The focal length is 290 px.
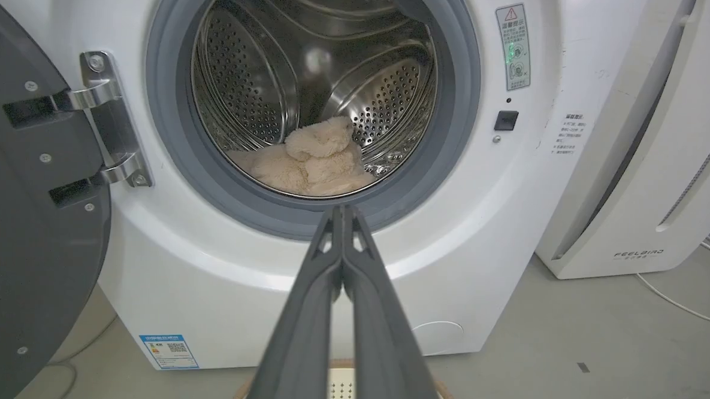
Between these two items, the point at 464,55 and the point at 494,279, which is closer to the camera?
the point at 464,55

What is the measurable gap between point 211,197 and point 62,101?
159 millimetres

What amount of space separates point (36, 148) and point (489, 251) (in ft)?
1.65

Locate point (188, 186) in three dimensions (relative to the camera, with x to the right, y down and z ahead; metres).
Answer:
(-0.196, -0.015, 0.337)

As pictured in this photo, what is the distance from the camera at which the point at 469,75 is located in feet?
0.97

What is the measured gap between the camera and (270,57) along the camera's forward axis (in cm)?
62.8

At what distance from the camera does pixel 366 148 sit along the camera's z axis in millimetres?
756

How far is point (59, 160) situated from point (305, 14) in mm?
520

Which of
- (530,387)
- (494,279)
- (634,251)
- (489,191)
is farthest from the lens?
(634,251)

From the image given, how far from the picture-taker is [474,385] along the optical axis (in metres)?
0.55

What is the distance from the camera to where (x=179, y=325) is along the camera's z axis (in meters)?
0.44

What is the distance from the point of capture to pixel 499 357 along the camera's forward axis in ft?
1.96

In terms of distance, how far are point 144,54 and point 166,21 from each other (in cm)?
4.1

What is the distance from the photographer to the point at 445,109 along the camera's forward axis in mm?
339

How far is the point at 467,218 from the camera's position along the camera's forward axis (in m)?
0.40

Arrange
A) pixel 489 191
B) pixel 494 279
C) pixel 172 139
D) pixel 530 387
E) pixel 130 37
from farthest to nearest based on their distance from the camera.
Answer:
pixel 530 387 → pixel 494 279 → pixel 489 191 → pixel 172 139 → pixel 130 37

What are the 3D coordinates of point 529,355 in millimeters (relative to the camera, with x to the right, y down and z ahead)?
(359, 323, 605)

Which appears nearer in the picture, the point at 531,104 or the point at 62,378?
the point at 531,104

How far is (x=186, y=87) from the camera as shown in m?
0.31

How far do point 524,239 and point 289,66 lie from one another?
563mm

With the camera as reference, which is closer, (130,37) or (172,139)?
(130,37)

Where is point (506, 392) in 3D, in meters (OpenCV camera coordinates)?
(0.281, 0.359, 0.542)

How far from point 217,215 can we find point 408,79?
0.52m
